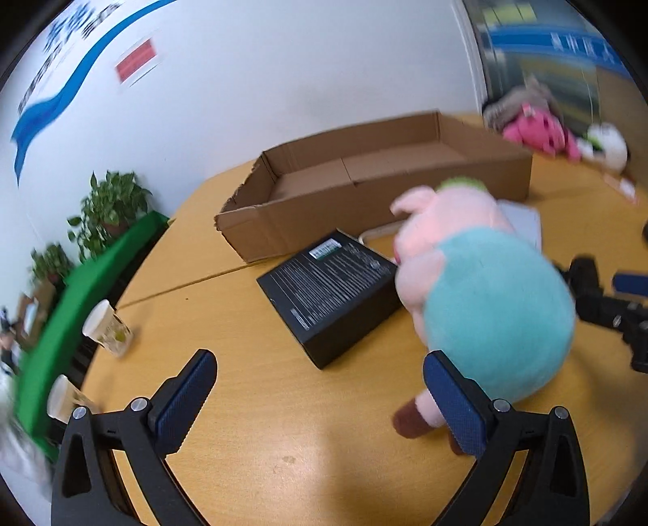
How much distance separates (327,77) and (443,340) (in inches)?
41.47

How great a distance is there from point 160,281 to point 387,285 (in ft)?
1.404

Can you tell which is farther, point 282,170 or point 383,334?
point 282,170

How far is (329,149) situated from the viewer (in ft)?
1.767

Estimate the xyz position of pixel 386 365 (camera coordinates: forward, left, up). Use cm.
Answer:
(18.8, -5.3, -7.0)

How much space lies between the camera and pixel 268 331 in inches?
9.93

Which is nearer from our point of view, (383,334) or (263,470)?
(263,470)

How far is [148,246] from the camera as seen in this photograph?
988 mm

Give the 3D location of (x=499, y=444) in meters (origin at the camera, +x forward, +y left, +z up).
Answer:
(0.043, -0.048, -0.045)

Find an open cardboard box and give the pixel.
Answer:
(365, 190)

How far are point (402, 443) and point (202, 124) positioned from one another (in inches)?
47.52

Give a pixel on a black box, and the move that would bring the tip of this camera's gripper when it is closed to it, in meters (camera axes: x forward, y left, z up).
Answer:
(332,291), offset (0.066, -0.010, 0.024)

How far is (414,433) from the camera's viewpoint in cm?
12.4

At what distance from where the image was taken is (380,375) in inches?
7.26

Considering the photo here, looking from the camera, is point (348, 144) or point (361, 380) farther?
point (348, 144)

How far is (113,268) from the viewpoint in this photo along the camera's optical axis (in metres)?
0.753

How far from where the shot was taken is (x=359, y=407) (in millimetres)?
170

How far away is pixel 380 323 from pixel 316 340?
0.229 feet

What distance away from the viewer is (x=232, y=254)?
1.292 ft
